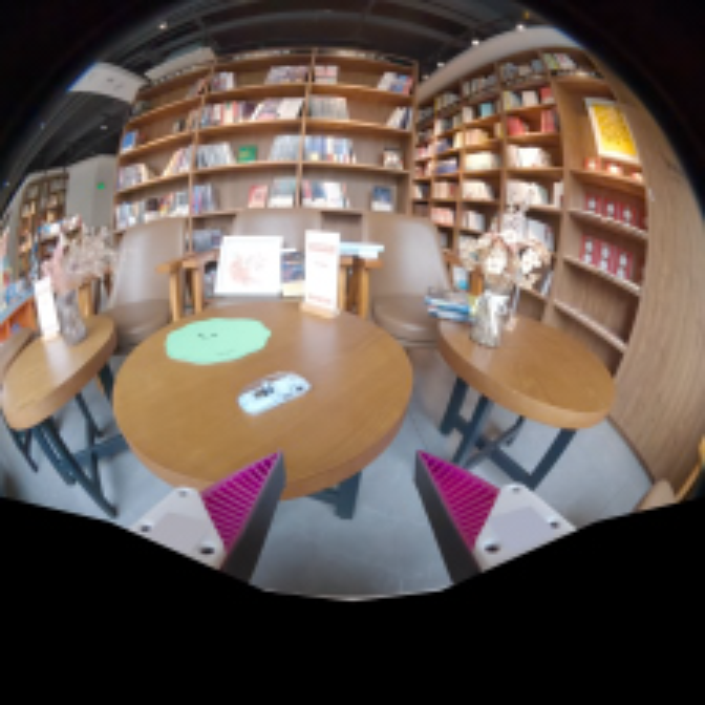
Q1. How far does the camera sit from the green mat seen at (218, 341)? A rough figure will do. Reply in plain English.
A1. Looks like 54 centimetres.

Q2. distance camera the round wooden table seen at (269, 426)
A rough figure will do. Reply in plain English.
A2. Roughly 35 centimetres from the viewpoint.

Q3. Find the distance between pixel (571, 401) and the round wooden table seen at (269, 426). A rough figure will do. Reply in plain English.
A3. My estimate is 59 centimetres.

Q4. So how far away from us is pixel (237, 149) in this picture? A rough figure will do. Reply in plain English.
A4. Looks like 174 centimetres.

